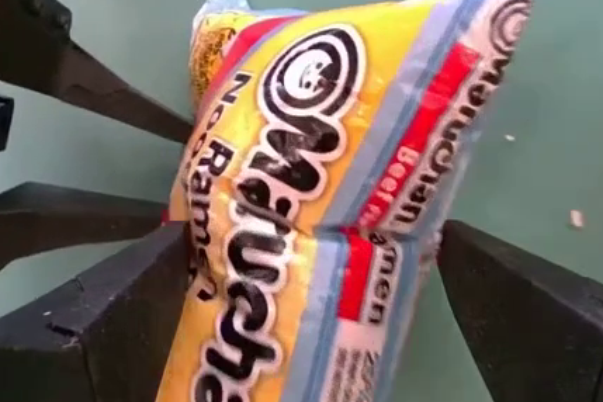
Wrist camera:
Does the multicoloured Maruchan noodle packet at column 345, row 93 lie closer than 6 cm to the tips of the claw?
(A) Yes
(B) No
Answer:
(A)
